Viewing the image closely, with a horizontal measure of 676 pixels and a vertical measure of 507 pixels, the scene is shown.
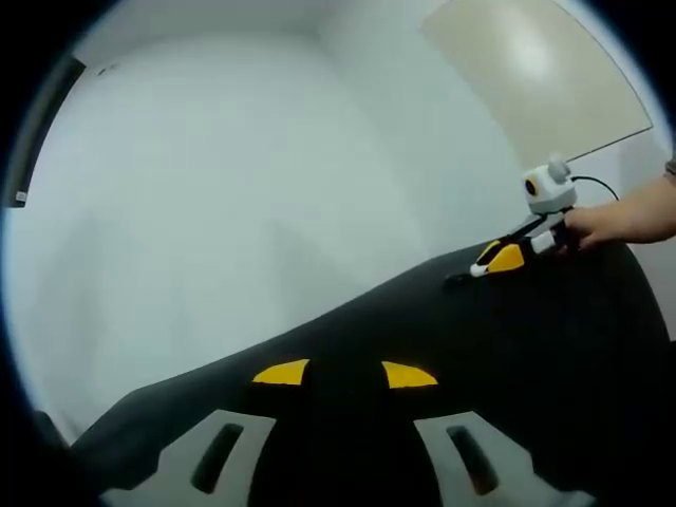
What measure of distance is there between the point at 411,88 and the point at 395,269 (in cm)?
72.3

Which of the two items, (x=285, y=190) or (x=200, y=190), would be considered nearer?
(x=200, y=190)

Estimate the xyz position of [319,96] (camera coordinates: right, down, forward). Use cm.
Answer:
(-12.1, -73.7, 81.2)

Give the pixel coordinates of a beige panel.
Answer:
(540, 74)

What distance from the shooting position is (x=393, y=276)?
0.823 metres

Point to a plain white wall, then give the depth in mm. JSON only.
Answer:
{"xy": [232, 180], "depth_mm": 592}

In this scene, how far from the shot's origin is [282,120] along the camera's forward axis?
27.81 inches

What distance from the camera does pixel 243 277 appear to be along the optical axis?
573 millimetres

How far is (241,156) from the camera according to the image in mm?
615

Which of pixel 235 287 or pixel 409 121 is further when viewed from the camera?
pixel 409 121

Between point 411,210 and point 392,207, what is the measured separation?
3.13 inches

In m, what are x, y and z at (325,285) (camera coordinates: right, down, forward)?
(-0.063, 0.080, 0.695)

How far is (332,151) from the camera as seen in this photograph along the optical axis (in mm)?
790

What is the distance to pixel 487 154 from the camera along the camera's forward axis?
1.812 ft

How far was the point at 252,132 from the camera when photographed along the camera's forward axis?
644 mm

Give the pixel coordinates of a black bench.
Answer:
(528, 349)

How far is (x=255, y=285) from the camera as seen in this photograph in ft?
1.924

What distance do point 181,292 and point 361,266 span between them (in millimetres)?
577

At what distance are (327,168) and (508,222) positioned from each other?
25.78 inches
